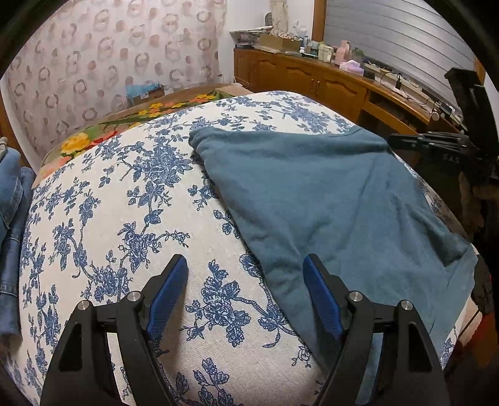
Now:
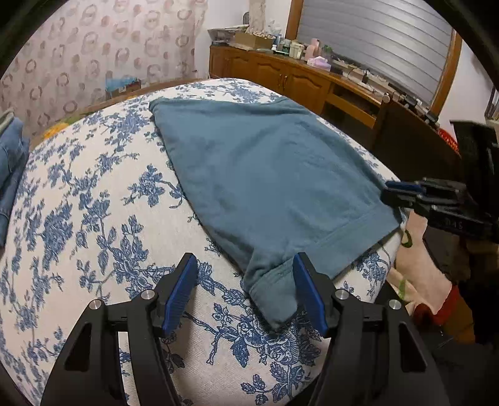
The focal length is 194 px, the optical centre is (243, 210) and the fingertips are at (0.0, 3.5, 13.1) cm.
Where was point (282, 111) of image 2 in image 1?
[365, 150]
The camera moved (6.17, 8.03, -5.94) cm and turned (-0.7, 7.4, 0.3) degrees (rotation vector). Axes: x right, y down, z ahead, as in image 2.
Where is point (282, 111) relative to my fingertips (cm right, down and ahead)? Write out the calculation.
Same point in image 1: (365, 150)
Lens distortion: too large to triangulate
Depth ≈ 27.3 cm
Right of the camera ≈ 6.1 cm
Down from the camera ≈ -15.6 cm
Offset = (right, down, depth) − fingertips = (6.1, -15.6, 27.3) − (0.0, 3.5, 13.1) = (6.1, -19.1, 14.2) cm
Between the fingers? no
